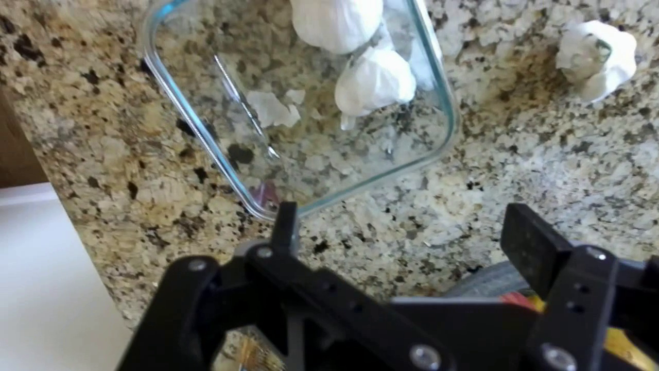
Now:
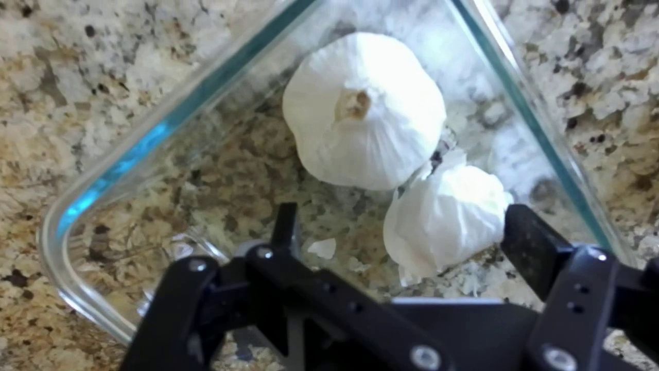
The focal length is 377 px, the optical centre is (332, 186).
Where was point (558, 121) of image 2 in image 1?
[457, 42]
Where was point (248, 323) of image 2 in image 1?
on the gripper
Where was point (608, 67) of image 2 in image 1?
[492, 11]
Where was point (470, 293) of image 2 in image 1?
[386, 152]
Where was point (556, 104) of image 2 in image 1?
[457, 29]
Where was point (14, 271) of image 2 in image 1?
[91, 71]
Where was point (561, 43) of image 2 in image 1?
out of view
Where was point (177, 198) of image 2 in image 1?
[210, 40]
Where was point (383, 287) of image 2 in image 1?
[332, 135]
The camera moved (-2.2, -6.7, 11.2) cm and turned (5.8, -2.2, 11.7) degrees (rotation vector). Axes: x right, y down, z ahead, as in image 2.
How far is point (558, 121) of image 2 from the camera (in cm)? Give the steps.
Match in image 1: (457, 42)
Lens distortion: small
Corrected for the turn = (457, 42) rotated by (-5.8, 2.2, -11.7) degrees = (441, 60)
Disparity in x = 441 - 558 = -117 px
Pixels from centre = 441 - 332 = 109 px
Depth = (focal length · move right - pixels from centre · move ahead) / disparity = (377 · (-2.2) - 109 · 11.2) / (-117) = (-829.4 - 1220.8) / (-117) = -2050.2 / (-117) = 17.5 cm
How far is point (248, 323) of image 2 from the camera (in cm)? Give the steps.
Match in image 1: it moves with the camera, so can't triangulate
Depth ≈ 11.6 cm
